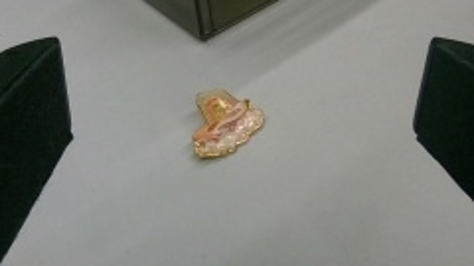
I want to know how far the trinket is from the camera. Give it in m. around 0.201 m
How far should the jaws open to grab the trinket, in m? around 0.026 m
